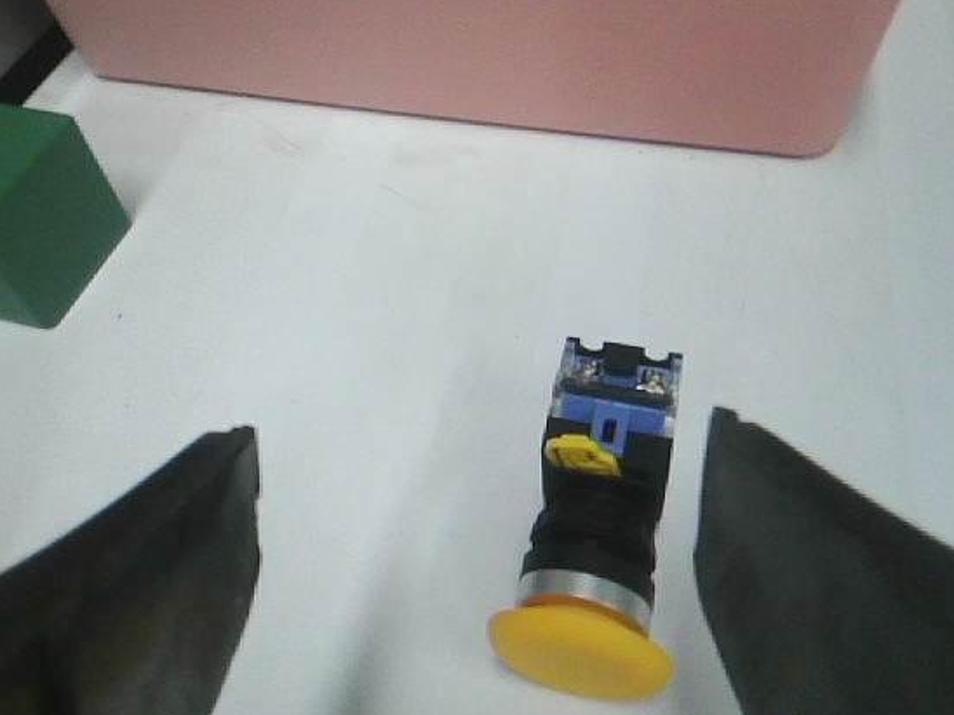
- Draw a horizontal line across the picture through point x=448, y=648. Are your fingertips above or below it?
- In the picture, the fingertips are above point x=448, y=648.
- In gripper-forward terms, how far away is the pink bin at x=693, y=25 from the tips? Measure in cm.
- 17.9cm in the pointing direction.
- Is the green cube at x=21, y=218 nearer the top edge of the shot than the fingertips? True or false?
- True.
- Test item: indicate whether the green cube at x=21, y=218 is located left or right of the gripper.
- Pretty sure it's left.
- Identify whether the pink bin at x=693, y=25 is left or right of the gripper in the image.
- Should be right.
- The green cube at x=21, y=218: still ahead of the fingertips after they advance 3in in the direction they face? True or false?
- True.
